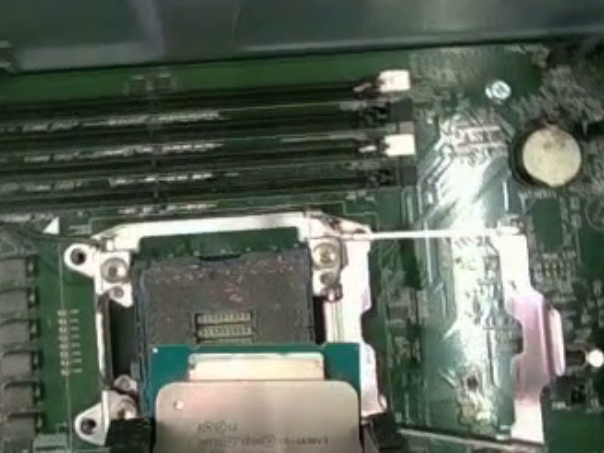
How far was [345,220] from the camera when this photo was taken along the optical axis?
9.87 inches

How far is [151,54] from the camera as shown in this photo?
229 mm

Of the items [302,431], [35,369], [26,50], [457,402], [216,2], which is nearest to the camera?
[302,431]

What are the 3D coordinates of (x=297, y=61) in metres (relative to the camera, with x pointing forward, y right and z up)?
(0.245, -0.002, 0.056)

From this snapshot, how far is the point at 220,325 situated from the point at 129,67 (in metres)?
0.092

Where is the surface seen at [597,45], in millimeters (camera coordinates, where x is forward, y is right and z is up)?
(254, 99, 62)

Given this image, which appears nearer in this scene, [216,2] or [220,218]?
[216,2]

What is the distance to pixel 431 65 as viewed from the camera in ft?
0.835

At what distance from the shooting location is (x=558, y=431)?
0.263 meters

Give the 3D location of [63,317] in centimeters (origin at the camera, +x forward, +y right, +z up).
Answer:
(23.9, -7.9, -3.0)

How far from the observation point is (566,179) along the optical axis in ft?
0.836

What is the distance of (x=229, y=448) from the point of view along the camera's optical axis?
6.09 inches

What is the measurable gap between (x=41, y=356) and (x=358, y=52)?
0.482ft

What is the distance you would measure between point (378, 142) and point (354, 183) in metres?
0.016

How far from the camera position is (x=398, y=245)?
0.254 metres

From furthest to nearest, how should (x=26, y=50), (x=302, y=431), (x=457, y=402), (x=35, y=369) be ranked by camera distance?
(x=457, y=402) → (x=35, y=369) → (x=26, y=50) → (x=302, y=431)

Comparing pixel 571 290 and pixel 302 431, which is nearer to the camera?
pixel 302 431

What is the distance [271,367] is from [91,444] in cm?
11.2

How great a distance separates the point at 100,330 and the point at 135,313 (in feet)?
0.041

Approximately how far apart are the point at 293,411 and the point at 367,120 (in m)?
0.117

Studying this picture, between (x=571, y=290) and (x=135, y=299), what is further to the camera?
(x=571, y=290)

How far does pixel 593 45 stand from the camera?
0.250 m

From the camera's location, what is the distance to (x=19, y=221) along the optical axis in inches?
9.31
